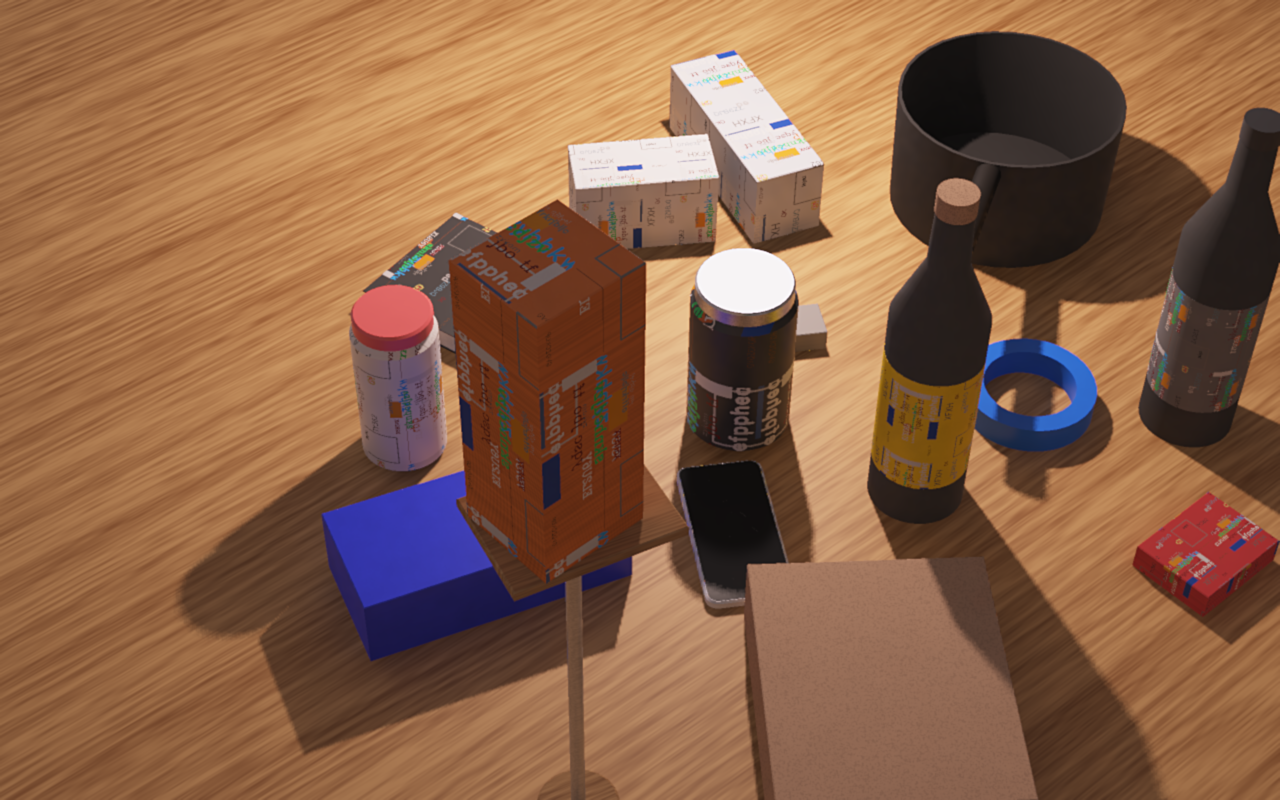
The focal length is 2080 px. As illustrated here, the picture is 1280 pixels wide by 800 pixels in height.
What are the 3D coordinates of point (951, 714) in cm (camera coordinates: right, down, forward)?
(21.3, 21.5, 141.9)

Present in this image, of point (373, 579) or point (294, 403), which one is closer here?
point (373, 579)

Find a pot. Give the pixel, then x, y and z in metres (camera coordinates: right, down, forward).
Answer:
(1012, 124), at (0.352, -0.260, 1.963)

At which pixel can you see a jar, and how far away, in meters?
(398, 377), 1.579 meters

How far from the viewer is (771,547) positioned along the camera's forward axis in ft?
5.232

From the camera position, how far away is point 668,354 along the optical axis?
1.759m

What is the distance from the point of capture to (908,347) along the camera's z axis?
1.504m

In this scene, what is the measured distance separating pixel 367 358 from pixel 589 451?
474mm

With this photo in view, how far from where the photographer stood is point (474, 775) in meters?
1.453

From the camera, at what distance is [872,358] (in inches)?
69.18

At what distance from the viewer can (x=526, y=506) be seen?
1.150 metres

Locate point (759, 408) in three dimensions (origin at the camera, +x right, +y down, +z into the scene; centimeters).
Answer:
(9.4, 0.7, 164.0)

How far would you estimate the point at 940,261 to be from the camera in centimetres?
146.6

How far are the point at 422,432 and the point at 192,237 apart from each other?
0.369 meters

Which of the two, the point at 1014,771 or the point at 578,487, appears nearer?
the point at 578,487

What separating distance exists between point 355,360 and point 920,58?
61.7 centimetres

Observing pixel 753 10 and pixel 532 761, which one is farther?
pixel 753 10

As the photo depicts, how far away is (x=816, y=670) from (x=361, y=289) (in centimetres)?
59.2

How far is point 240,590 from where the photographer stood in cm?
157.1
